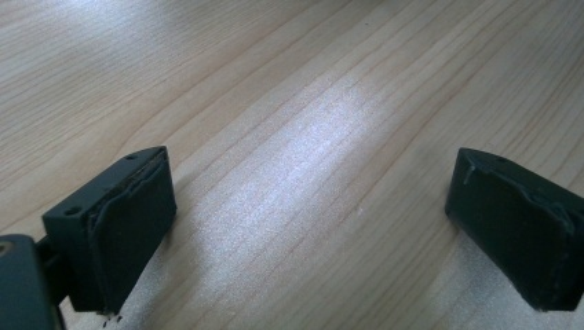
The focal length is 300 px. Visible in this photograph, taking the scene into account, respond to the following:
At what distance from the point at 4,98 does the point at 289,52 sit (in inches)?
4.43

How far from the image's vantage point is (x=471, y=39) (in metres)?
0.13

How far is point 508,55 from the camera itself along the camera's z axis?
0.418 ft

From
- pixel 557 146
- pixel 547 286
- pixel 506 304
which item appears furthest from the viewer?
pixel 557 146

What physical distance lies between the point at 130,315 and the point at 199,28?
113mm

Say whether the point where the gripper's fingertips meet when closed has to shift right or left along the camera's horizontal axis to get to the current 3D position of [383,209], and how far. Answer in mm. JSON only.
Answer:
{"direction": "right", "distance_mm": 21}

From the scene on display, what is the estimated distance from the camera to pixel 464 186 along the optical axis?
8.1 cm

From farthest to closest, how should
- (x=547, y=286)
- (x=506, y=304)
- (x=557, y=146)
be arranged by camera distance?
(x=557, y=146), (x=506, y=304), (x=547, y=286)

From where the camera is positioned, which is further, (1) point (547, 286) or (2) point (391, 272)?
(2) point (391, 272)

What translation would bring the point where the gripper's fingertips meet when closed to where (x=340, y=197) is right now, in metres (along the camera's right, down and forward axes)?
(0.007, 0.009, -0.010)

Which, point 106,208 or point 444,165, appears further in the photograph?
point 444,165

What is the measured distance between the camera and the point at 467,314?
8.8 centimetres

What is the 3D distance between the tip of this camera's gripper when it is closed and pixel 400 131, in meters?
0.03

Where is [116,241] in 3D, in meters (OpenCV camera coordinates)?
(-0.037, 0.016, 0.063)

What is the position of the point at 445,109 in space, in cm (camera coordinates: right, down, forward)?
(6.0, -2.2, 11.6)

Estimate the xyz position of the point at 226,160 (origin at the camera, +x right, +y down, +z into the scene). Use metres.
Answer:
(-0.023, -0.002, 0.106)

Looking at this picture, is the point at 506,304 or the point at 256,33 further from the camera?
the point at 256,33

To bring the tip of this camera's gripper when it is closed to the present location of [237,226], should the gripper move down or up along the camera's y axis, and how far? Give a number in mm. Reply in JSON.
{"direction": "down", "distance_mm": 18}

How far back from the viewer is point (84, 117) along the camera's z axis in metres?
0.11

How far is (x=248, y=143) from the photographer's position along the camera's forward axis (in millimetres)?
109

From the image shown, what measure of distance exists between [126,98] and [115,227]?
0.07 meters

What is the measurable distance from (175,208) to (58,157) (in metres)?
0.05

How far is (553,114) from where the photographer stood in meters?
0.12

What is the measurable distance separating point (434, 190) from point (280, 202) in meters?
0.05

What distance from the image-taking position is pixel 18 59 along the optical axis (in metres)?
0.12

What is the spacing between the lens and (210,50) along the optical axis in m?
0.13

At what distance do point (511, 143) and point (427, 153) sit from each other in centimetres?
3.3
